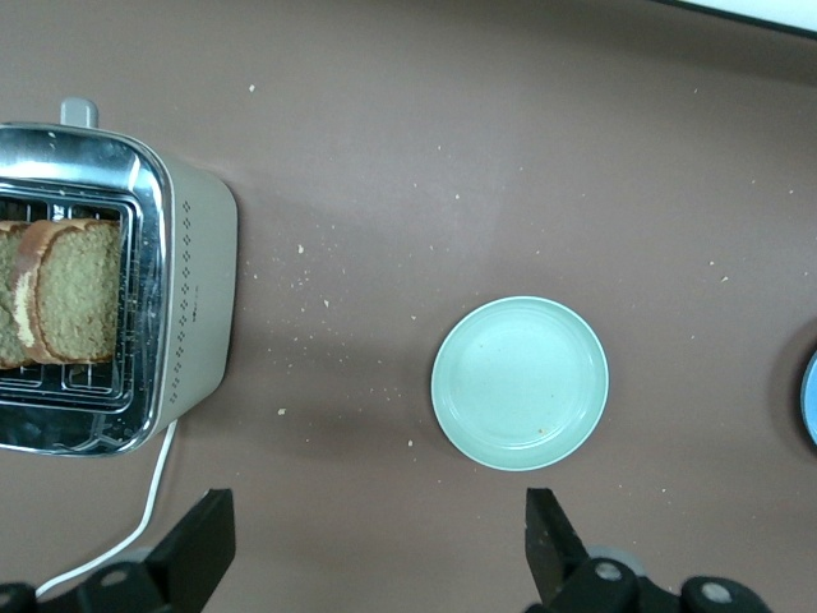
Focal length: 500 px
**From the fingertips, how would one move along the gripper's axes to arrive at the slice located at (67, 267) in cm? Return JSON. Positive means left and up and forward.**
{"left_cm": 23, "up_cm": 8, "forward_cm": 18}

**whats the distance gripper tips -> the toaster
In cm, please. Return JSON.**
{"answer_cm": 34}

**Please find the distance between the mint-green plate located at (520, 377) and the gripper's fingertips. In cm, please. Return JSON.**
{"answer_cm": 42}

